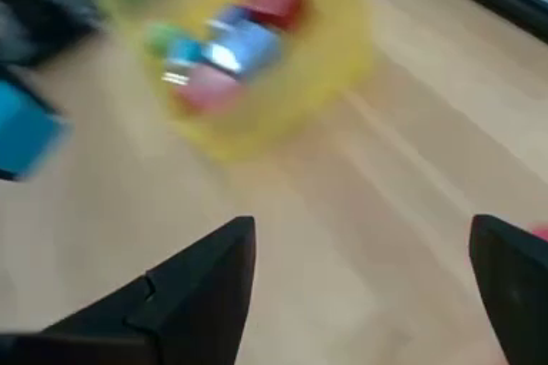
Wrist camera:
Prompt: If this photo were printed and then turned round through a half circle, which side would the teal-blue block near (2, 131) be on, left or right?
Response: Right.

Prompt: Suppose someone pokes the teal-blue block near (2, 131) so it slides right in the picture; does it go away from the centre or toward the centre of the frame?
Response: Toward the centre.

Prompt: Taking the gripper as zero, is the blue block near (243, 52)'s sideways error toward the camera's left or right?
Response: Left.

